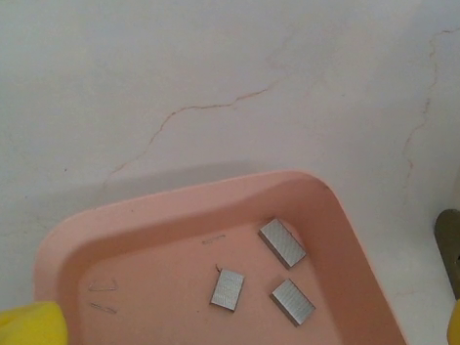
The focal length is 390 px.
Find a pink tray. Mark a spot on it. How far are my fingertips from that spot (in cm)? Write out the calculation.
Where the fingertips would meet: pixel (256, 320), depth ≈ 9.4 cm
Pink tray: pixel (157, 245), depth ≈ 19.4 cm
Forward = object depth − fingertip depth = 19.4 − 9.4 = 10.0 cm
Right of the fingertips ≈ -4.8 cm
Down from the fingertips ≈ 0.0 cm
Straight-line distance = √(forward² + right² + down²) = √(10.0² + (-4.8)² + 0.0²) = 11.1 cm
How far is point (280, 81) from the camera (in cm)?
27.0
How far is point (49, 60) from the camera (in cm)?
24.3
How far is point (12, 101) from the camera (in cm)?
22.4
